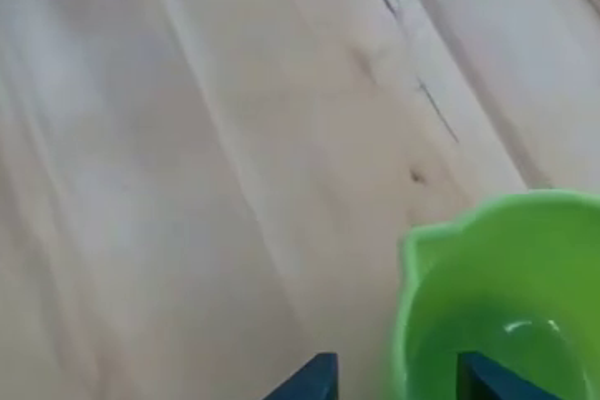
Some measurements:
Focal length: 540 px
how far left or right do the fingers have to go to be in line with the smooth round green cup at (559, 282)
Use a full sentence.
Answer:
Laterally, the smooth round green cup at (559, 282) lies away from the gripper tips by 4.2 cm to the right.
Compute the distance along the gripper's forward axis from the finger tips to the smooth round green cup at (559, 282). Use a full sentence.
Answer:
For the fingertips to be even with the smooth round green cup at (559, 282), the arm must advance 3.4 cm.
